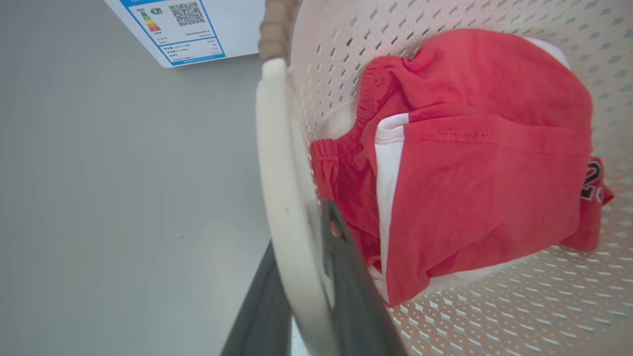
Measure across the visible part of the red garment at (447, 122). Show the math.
Actual span ≈ 15.9 cm
Edge pixels: (425, 42), (489, 265)
Span in pixels = √((489 − 425)² + (265 − 42)²) = 232 px
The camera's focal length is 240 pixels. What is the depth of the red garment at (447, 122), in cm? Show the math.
Depth = focal length × actual span / span in pixels = 240 × 15.9 / 232 = 16.4 cm
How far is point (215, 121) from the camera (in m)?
0.210
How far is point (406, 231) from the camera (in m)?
0.149
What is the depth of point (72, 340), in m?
0.193
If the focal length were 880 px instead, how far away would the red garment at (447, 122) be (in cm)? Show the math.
Depth = focal length × actual span / span in pixels = 880 × 15.9 / 232 = 60.3 cm
